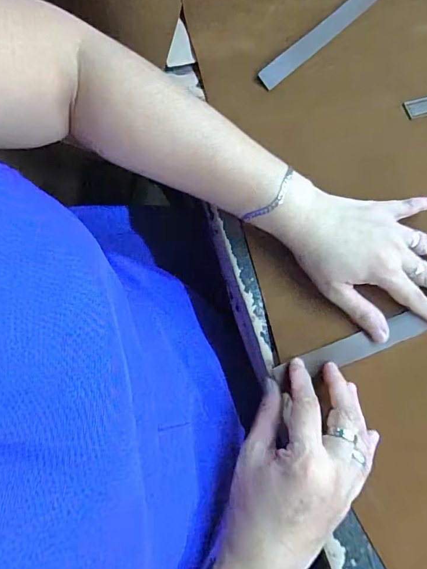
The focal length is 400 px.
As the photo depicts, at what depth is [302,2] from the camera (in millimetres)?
410

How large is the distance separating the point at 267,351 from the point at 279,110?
0.23 metres

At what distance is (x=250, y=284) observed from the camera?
0.35m

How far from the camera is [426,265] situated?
329 mm

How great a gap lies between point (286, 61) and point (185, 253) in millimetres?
259

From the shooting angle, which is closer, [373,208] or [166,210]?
[373,208]

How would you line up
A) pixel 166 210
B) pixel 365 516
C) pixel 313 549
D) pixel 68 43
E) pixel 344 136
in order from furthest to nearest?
pixel 166 210 > pixel 344 136 > pixel 365 516 > pixel 313 549 > pixel 68 43

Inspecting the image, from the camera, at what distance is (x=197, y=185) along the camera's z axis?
306mm

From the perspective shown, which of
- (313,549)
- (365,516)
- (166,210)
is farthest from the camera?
(166,210)

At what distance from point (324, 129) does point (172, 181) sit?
18.2 centimetres

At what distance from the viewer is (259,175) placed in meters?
0.30

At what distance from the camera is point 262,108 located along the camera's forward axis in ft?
1.26

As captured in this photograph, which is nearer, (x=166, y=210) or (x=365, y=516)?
(x=365, y=516)

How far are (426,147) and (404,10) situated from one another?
16.5 cm

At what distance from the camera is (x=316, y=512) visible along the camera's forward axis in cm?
27.0

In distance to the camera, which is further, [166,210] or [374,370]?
[166,210]

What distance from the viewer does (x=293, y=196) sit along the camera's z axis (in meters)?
0.31

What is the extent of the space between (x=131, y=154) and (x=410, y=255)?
235 mm

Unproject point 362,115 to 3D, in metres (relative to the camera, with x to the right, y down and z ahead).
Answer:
(0.152, -0.172, 0.390)

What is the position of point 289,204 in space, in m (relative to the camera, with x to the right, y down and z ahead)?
(0.059, -0.062, 0.304)

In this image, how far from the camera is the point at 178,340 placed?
344 mm

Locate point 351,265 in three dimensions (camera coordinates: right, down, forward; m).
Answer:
(0.109, -0.015, 0.314)
